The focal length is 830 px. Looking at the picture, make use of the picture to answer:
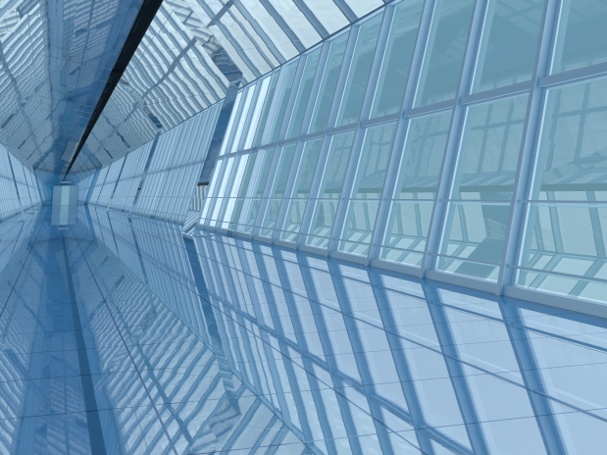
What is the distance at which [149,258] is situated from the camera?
51.5 feet

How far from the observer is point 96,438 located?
4.44 meters

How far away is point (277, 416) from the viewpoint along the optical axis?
187 inches

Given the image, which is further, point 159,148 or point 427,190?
point 159,148

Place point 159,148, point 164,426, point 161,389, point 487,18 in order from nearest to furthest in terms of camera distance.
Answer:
1. point 164,426
2. point 161,389
3. point 487,18
4. point 159,148

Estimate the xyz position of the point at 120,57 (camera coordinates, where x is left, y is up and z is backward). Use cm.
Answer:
(360, 321, -1617)

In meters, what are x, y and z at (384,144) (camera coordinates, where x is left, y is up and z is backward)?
(-3.14, 3.10, -32.80)

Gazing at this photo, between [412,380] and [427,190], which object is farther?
[427,190]

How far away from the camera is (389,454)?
13.3 ft

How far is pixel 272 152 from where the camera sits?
37432mm

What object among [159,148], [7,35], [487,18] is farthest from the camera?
[159,148]

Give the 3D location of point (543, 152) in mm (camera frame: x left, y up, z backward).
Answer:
(-10783, 3239, -38058)

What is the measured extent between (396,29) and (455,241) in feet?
30.0

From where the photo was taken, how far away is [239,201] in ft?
130

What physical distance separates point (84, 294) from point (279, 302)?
253cm

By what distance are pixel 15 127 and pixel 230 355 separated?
35.6m

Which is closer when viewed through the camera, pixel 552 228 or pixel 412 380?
pixel 412 380

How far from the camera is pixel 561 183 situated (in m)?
38.5

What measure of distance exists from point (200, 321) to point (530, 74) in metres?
33.3

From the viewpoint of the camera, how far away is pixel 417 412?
474cm

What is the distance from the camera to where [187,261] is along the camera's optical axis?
48.6 ft

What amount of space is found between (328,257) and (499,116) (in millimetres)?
23635

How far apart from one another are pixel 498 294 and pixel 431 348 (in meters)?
3.07
